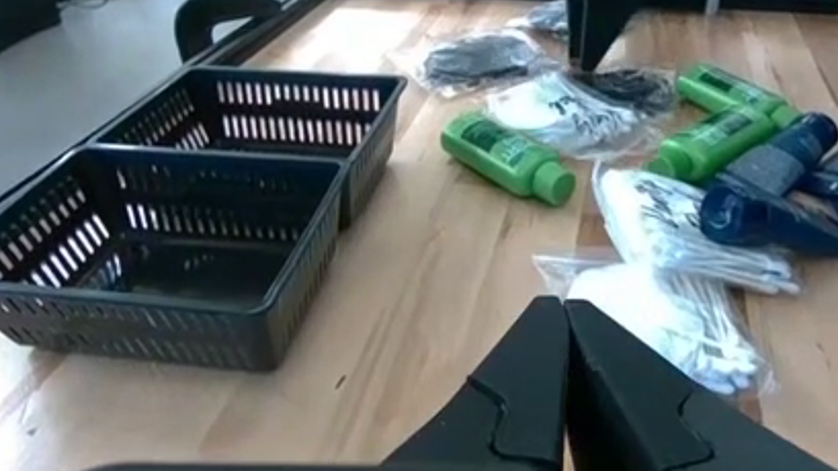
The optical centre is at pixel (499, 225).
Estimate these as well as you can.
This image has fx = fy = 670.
Roughly where is the white packet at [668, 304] relative to the camera, in centimeters? Use x right, y down, z forward for the axes and give x, y, z.
(7.8, 3.7, 30.4)
